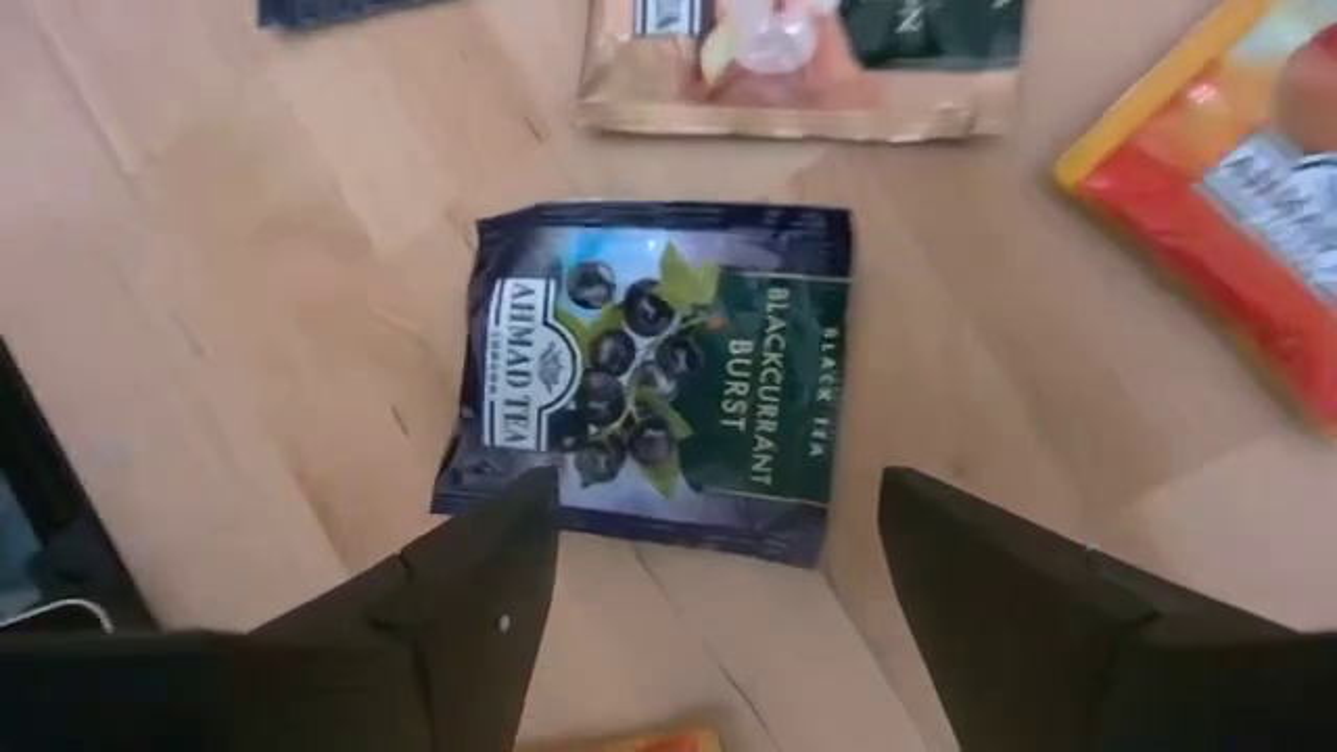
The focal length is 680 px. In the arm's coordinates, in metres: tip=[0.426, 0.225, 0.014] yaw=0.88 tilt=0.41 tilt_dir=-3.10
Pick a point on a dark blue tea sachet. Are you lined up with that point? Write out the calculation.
Dark blue tea sachet: at (652, 377)
Going straight down, the gripper lands at: (743, 475)
Offset right in the image ≈ -0.017 m
Offset up in the image ≈ 0.019 m
Image right, in the arm's axes = (cos(yaw), sin(yaw)) = (cos(0.88), sin(0.88)) = (0.637, 0.771)
Image up, in the arm's axes = (-sin(yaw), cos(yaw)) = (-0.771, 0.637)
Move = offset right · image right + offset up · image up = -0.017 · (0.637, 0.771) + 0.019 · (-0.771, 0.637) = (-0.025, -0.001) m
Target = tip + move = (0.426, 0.225) + (-0.025, -0.001) = (0.401, 0.224) m
Distance to move = √((-0.025)² + (-0.001)²) = 0.025 m
Lined up (within 0.02 m)? 0.025 ≥ 0.02, so no
